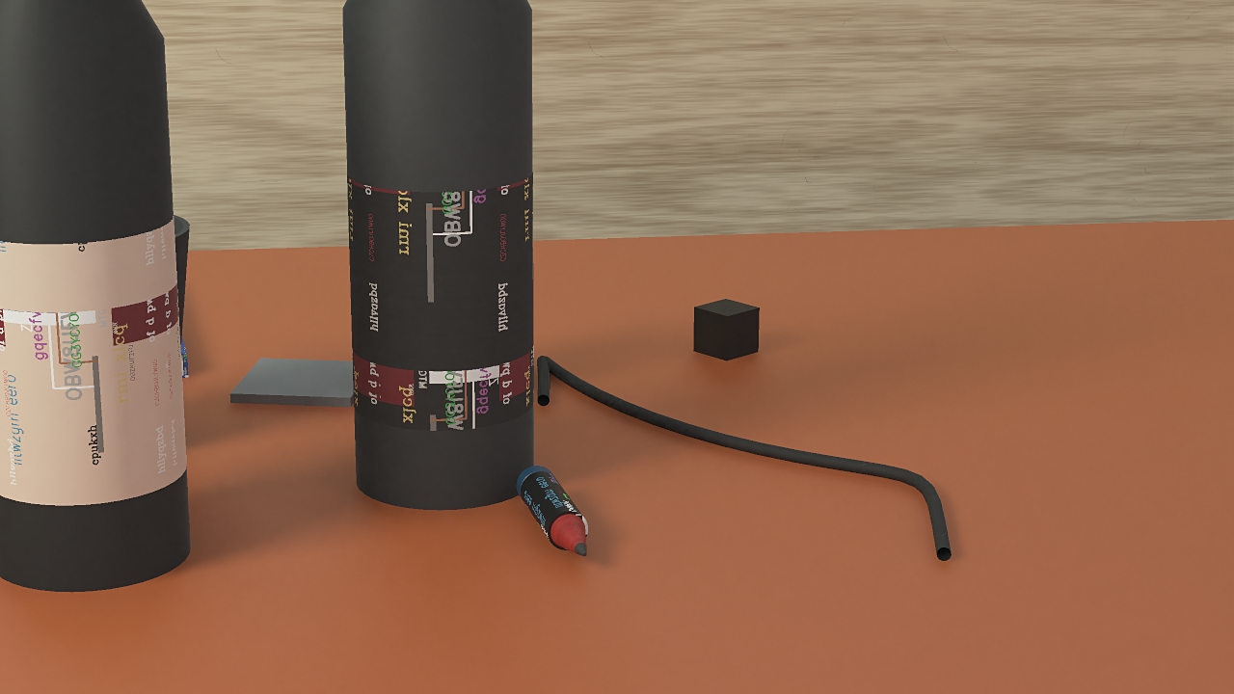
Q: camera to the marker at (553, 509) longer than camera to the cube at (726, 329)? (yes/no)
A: no
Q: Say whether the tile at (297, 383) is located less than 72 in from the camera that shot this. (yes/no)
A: yes
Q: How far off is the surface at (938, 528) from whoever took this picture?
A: 40.3 in
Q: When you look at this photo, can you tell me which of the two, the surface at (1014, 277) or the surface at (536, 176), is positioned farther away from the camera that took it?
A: the surface at (536, 176)
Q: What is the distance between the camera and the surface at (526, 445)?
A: 42.5 in
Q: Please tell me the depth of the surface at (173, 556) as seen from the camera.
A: 38.8 in
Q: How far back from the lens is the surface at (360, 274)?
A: 41.2 in
